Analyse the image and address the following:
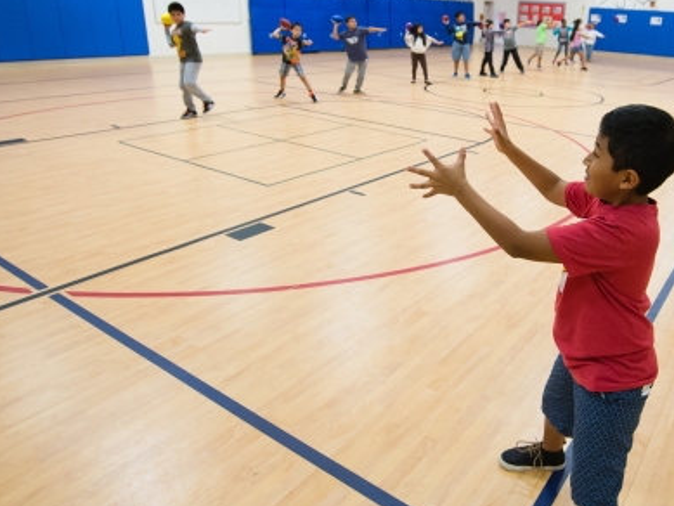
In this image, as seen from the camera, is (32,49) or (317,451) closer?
(317,451)

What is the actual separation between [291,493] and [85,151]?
244 inches

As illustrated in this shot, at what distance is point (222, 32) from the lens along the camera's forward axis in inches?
726

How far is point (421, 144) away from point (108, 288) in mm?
4743

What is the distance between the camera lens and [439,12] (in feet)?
81.4

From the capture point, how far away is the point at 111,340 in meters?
3.58

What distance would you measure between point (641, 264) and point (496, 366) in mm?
1728

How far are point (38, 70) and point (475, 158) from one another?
11.8 m

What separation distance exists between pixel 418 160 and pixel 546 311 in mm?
3683

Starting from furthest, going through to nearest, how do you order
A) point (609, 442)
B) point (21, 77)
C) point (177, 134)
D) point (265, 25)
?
1. point (265, 25)
2. point (21, 77)
3. point (177, 134)
4. point (609, 442)

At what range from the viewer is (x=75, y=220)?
534cm

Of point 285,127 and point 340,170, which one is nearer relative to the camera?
point 340,170

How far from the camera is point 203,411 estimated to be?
2929 mm

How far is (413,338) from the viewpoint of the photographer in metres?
3.38

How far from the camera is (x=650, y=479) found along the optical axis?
2.27 m

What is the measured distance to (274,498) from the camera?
2.40 meters

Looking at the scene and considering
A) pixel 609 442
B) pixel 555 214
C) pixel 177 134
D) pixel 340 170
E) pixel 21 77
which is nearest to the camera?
pixel 609 442

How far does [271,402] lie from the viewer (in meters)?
2.95

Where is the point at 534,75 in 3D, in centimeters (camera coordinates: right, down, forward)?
(577, -518, 1566)

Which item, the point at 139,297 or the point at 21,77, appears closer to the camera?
the point at 139,297

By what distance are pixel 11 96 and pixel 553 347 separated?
11.1 metres

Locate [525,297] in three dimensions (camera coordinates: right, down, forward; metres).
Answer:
(1.28, 0.30, 3.74)

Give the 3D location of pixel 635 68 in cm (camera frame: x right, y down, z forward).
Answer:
(1093, -677, 1892)
